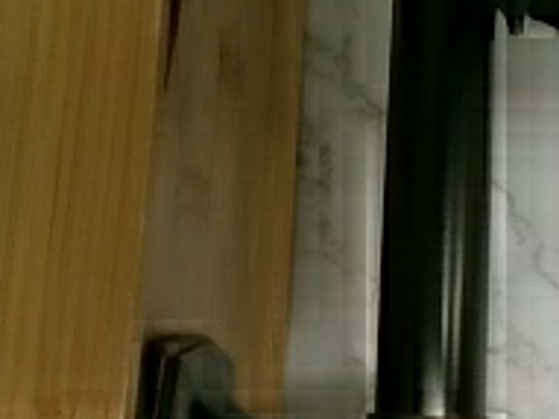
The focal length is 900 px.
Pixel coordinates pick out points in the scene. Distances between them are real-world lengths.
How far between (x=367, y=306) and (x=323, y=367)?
21 mm

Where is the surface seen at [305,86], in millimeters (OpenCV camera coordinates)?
(8, -36, 266)

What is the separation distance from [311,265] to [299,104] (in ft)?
0.151

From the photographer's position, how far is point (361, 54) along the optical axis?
0.866ft

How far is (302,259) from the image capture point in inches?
10.19

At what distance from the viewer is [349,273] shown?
25.6cm

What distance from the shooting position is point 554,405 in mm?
241

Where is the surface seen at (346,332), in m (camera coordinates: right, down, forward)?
(0.019, 0.035, 0.253)

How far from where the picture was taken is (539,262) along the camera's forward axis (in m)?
0.247

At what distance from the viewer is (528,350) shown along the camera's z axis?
0.244 meters

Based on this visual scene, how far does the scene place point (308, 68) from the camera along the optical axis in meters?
0.266

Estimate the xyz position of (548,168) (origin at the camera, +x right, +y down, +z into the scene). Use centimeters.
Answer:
(7.6, -1.2, 24.9)

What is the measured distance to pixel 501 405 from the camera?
0.799ft

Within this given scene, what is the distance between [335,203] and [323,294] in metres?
0.026

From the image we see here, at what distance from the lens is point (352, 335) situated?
9.96 inches

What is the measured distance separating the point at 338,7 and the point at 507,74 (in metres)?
0.054
